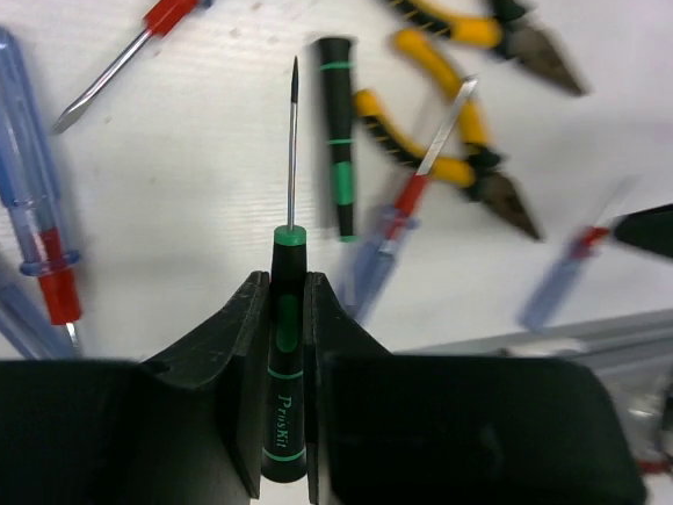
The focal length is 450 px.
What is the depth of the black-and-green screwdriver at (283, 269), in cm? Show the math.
Actual size ≈ 1.1 cm
Edge pixels: (271, 269), (306, 270)
Size in the image = √((306 - 271)² + (270 - 269)²) = 35 px
Distance from the camera = focal length · actual size / size in the image = 450 · 1.1 / 35 = 14.1 cm
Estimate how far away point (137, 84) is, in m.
0.195
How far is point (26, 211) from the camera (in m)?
0.179
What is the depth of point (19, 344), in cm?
19.3
